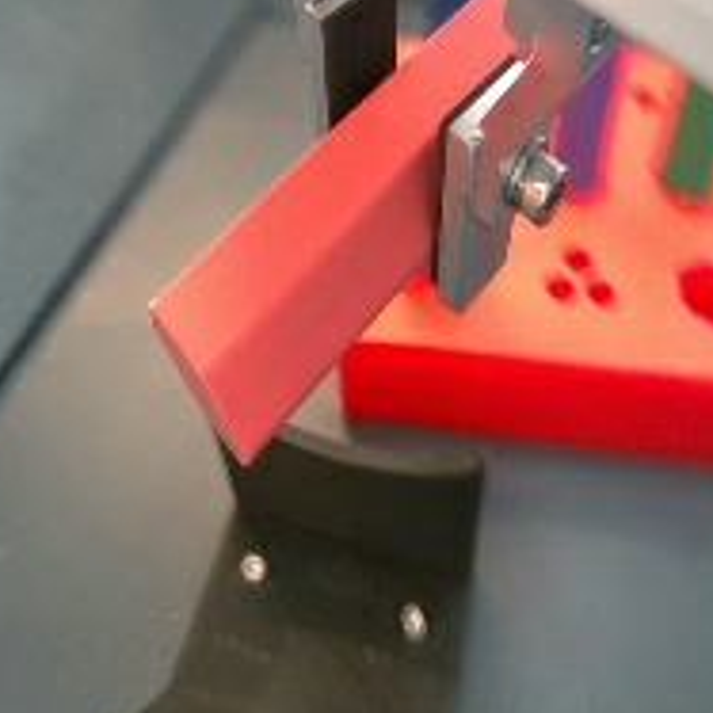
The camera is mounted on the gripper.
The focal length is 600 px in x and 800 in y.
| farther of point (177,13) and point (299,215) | point (177,13) |
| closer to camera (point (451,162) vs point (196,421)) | point (451,162) |
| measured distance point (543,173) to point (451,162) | 0.018 meters |
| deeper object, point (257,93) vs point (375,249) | point (257,93) |
